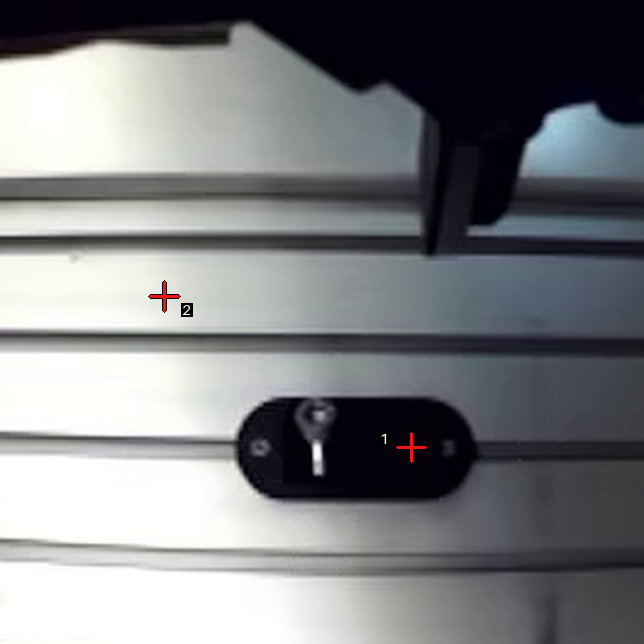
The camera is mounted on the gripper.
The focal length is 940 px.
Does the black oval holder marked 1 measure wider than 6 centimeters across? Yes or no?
no
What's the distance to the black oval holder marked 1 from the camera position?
40.3 centimeters, roughly.
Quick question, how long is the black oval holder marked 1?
around 10.6 centimeters
